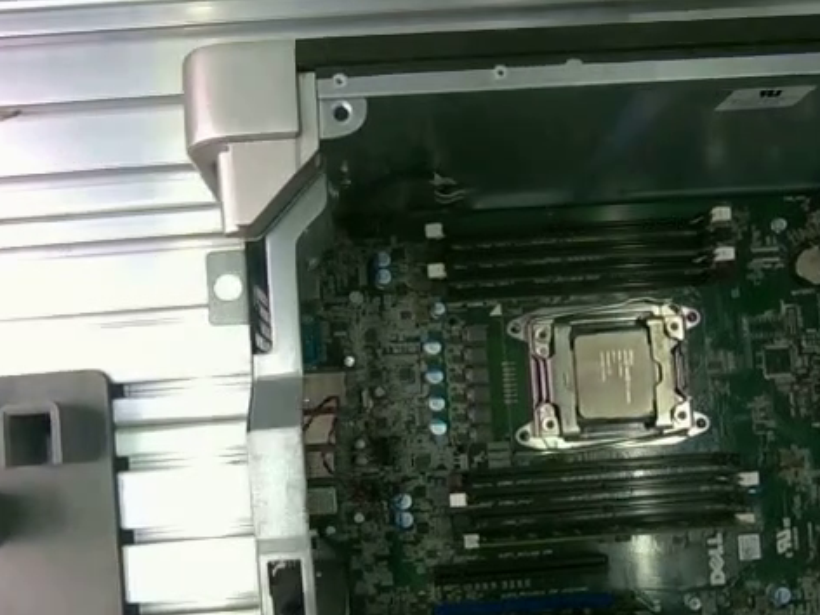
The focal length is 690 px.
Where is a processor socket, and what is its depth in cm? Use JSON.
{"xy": [608, 383], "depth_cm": 35.3}
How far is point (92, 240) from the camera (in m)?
0.376
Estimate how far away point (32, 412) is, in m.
0.330
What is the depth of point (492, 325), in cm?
36.1
